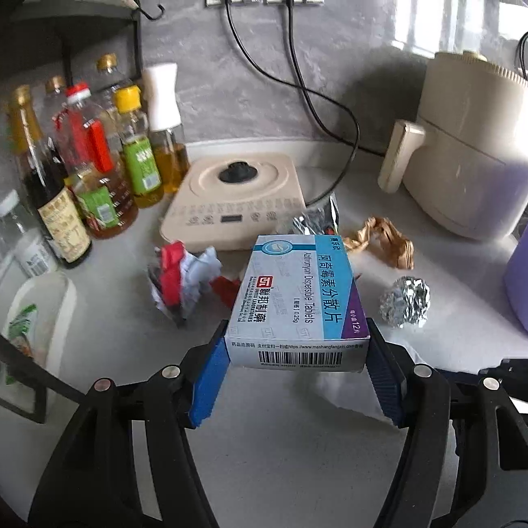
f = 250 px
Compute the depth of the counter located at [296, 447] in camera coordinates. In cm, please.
14.0
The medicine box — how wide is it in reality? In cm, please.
6.2
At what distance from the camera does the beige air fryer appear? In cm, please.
21.9
